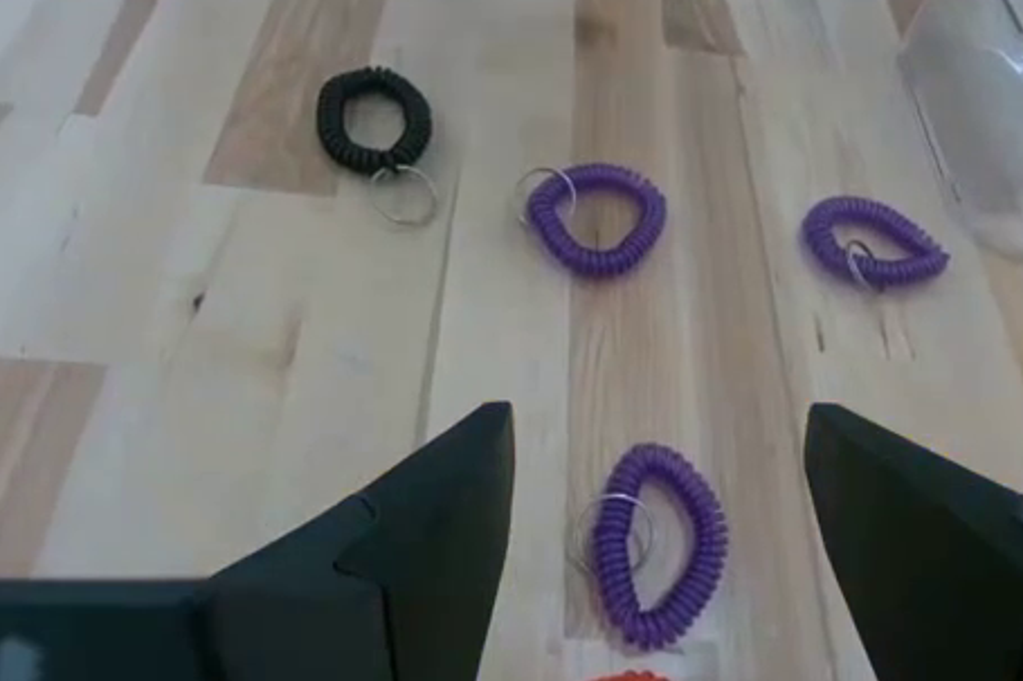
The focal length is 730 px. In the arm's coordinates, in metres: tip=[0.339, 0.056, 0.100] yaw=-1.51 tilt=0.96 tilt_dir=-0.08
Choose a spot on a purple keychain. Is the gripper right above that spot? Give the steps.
Purple keychain: pixel (650, 628)
Spot straight below the gripper: (555, 590)
Gap right in the image ≈ 0.025 m
Gap up in the image ≈ -0.010 m
Image right, in the arm's axes = (cos(yaw), sin(yaw)) = (cos(-1.51), sin(-1.51)) = (0.061, -0.998)
Image up, in the arm's axes = (-sin(yaw), cos(yaw)) = (0.998, 0.061)
Move = gap right * image right + gap up * image up = 0.025 * (0.061, -0.998) + (-0.010) * (0.998, 0.061) = (-0.008, -0.026) m
Target = tip + move = (0.339, 0.056) + (-0.008, -0.026) = (0.331, 0.030) m
Distance to move = sqrt((-0.008)^2 + (-0.026)^2) = 0.027 m
Lined up (within 0.02 m)? 0.027 >= 0.02, so no
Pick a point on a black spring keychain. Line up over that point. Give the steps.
Black spring keychain: pixel (360, 160)
Spot straight below the gripper: (555, 590)
Gap right in the image ≈ -0.076 m
Gap up in the image ≈ 0.146 m
Image right, in the arm's axes = (cos(yaw), sin(yaw)) = (cos(-1.51), sin(-1.51)) = (0.061, -0.998)
Image up, in the arm's axes = (-sin(yaw), cos(yaw)) = (0.998, 0.061)
Move = gap right * image right + gap up * image up = -0.076 * (0.061, -0.998) + 0.146 * (0.998, 0.061) = (0.141, 0.085) m
Target = tip + move = (0.339, 0.056) + (0.141, 0.085) = (0.480, 0.141) m
Distance to move = sqrt(0.141^2 + 0.085^2) = 0.165 m
Lined up before moving (within 0.02 m)? 0.165 >= 0.02, so no
